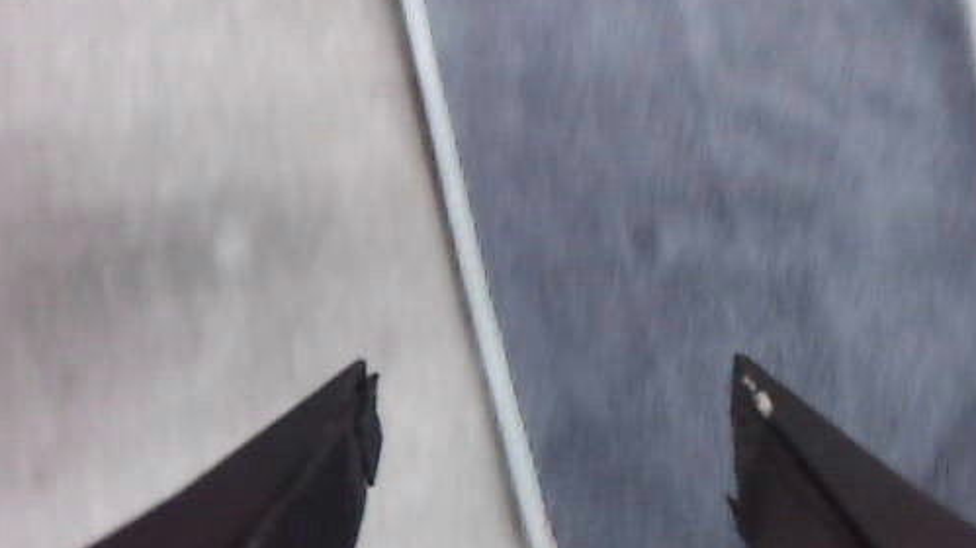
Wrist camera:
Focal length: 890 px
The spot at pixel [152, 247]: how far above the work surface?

It's 0.0 cm up.

